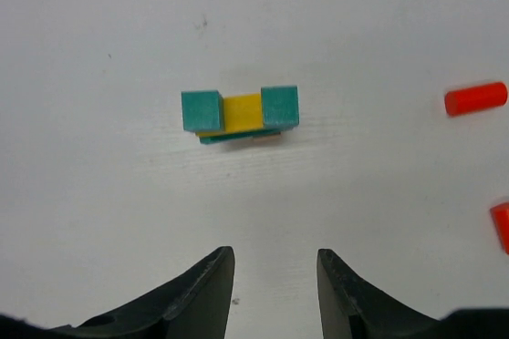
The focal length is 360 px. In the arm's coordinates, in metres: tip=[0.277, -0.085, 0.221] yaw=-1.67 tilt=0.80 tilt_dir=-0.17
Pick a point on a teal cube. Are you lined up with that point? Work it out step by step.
Teal cube: at (202, 106)
Spot straight below the gripper: (269, 213)
Gap right in the image ≈ -0.045 m
Gap up in the image ≈ 0.081 m
Image right, in the arm's axes = (cos(yaw), sin(yaw)) = (cos(-1.67), sin(-1.67)) = (-0.099, -0.995)
Image up, in the arm's axes = (-sin(yaw), cos(yaw)) = (0.995, -0.099)
Move = gap right × image right + gap up × image up = -0.045 × (-0.099, -0.995) + 0.081 × (0.995, -0.099) = (0.085, 0.037) m
Goal = tip + move = (0.277, -0.085) + (0.085, 0.037) = (0.362, -0.048) m
Length of the move = √(0.085² + 0.037²) = 0.093 m
Lined up (within 0.02 m)? 0.093 ≥ 0.02, so no
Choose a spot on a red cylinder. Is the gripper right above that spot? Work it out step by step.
Red cylinder: at (477, 98)
Spot straight below the gripper: (269, 213)
Gap right in the image ≈ 0.193 m
Gap up in the image ≈ 0.109 m
Image right, in the arm's axes = (cos(yaw), sin(yaw)) = (cos(-1.67), sin(-1.67)) = (-0.099, -0.995)
Image up, in the arm's axes = (-sin(yaw), cos(yaw)) = (0.995, -0.099)
Move = gap right × image right + gap up × image up = 0.193 × (-0.099, -0.995) + 0.109 × (0.995, -0.099) = (0.089, -0.203) m
Goal = tip + move = (0.277, -0.085) + (0.089, -0.203) = (0.366, -0.288) m
Length of the move = √(0.089² + (-0.203)²) = 0.222 m
Lined up (within 0.02 m)? 0.222 ≥ 0.02, so no
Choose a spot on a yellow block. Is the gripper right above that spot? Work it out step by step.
Yellow block: at (242, 110)
Spot straight below the gripper: (269, 213)
Gap right in the image ≈ -0.020 m
Gap up in the image ≈ 0.083 m
Image right, in the arm's axes = (cos(yaw), sin(yaw)) = (cos(-1.67), sin(-1.67)) = (-0.099, -0.995)
Image up, in the arm's axes = (-sin(yaw), cos(yaw)) = (0.995, -0.099)
Move = gap right × image right + gap up × image up = -0.020 × (-0.099, -0.995) + 0.083 × (0.995, -0.099) = (0.085, 0.012) m
Goal = tip + move = (0.277, -0.085) + (0.085, 0.012) = (0.362, -0.073) m
Length of the move = √(0.085² + 0.012²) = 0.086 m
Lined up (within 0.02 m)? 0.086 ≥ 0.02, so no
